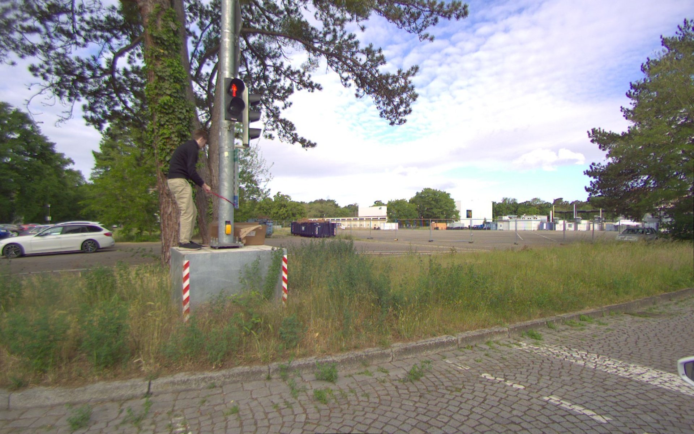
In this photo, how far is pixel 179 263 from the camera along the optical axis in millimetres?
4421

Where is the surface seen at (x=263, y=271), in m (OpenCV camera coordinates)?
(-1.21, 0.69, 4.99)

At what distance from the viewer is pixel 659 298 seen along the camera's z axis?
805 cm

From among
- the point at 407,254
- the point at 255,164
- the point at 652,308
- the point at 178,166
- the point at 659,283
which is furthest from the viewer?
the point at 255,164

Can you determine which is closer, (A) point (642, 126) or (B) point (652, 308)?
(B) point (652, 308)

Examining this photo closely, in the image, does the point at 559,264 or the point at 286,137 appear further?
the point at 286,137

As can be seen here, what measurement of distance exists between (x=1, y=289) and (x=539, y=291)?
8.43 meters

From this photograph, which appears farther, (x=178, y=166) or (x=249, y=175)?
(x=249, y=175)

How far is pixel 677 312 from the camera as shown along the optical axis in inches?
256

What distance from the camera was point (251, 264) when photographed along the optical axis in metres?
4.81

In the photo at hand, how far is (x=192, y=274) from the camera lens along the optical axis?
4.52 m

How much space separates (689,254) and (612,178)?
2314 centimetres

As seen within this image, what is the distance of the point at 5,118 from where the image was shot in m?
73.3

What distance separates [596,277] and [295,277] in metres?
6.81

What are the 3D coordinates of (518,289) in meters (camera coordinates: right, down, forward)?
(3.12, 1.25, 6.60)

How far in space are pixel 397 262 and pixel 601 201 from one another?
1185 inches

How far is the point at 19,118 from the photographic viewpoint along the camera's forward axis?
252 ft

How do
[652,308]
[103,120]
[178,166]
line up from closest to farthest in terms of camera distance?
1. [178,166]
2. [652,308]
3. [103,120]

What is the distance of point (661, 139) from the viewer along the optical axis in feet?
78.3

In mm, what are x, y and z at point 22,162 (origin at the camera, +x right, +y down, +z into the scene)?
(-68569, -11484, 74566)

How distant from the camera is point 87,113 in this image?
40.2 ft

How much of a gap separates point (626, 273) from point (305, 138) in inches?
456

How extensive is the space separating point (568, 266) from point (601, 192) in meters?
28.0
